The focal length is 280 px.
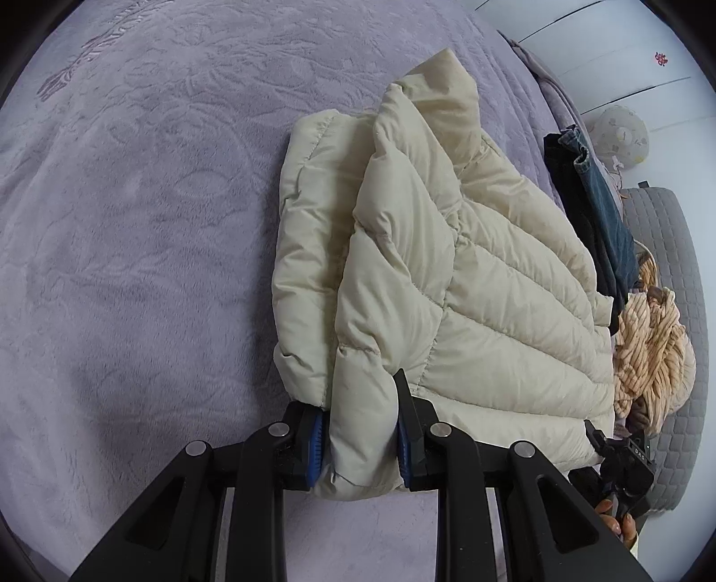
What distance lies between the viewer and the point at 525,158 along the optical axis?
1.003 feet

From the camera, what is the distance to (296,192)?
11.7 cm

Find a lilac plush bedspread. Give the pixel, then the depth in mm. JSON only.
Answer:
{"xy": [133, 224], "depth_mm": 99}

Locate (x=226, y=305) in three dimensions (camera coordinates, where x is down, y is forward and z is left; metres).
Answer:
(0.000, 0.123, 0.066)

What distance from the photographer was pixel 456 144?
15.0 cm

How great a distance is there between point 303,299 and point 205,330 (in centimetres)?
5.6

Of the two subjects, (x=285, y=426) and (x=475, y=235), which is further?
(x=475, y=235)

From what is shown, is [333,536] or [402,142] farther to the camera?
[333,536]

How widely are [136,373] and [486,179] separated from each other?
25.2 centimetres

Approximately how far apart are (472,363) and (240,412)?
12.4cm

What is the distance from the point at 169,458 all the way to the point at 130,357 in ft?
0.177

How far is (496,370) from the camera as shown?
0.476 ft

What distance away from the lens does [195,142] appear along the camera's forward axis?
0.116m

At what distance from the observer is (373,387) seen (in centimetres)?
8.6

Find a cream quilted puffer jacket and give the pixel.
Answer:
[448, 267]

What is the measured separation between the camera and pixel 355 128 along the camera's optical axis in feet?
0.407

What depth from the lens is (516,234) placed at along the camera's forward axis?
0.175m

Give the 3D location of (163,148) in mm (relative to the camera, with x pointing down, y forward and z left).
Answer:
(-89, 106, 113)

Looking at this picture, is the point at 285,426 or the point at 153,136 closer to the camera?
the point at 285,426

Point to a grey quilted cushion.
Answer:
[671, 267]
